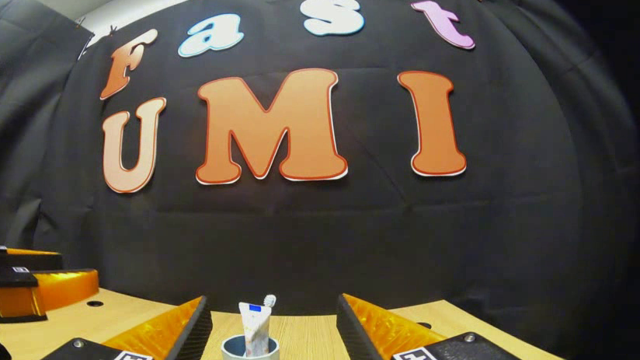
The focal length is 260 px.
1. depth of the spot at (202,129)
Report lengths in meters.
~0.533 m.
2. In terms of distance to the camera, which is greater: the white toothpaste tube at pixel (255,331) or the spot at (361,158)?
The spot at (361,158).
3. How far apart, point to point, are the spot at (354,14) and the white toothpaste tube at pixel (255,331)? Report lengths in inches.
~31.6 in.
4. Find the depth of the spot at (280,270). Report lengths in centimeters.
~50.8 cm.
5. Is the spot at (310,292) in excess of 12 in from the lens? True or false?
True.
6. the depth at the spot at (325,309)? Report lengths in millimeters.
~500 mm.
